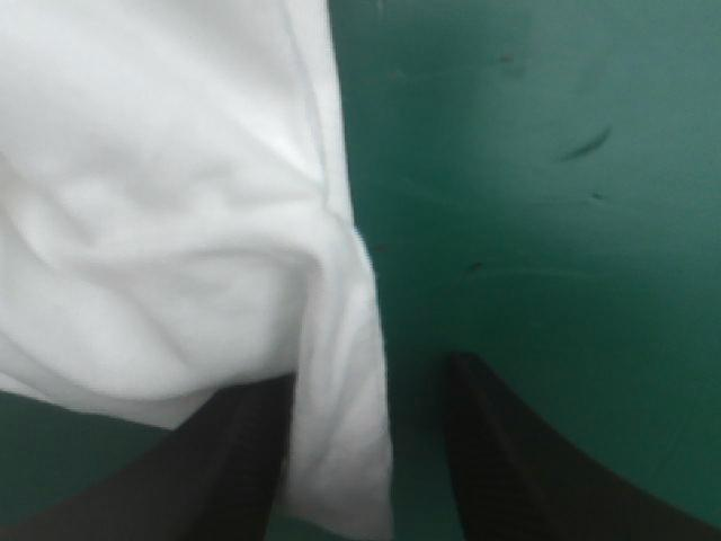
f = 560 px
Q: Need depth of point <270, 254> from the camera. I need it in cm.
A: Estimated at 9.0 cm.
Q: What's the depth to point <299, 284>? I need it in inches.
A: Roughly 3.7 in from the viewpoint.
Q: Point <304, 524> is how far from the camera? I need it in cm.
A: Somewhere near 13.6 cm.
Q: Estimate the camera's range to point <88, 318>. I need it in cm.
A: Maybe 9.4 cm.
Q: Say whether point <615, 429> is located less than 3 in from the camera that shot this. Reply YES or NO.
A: NO
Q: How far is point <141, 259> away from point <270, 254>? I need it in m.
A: 0.020 m
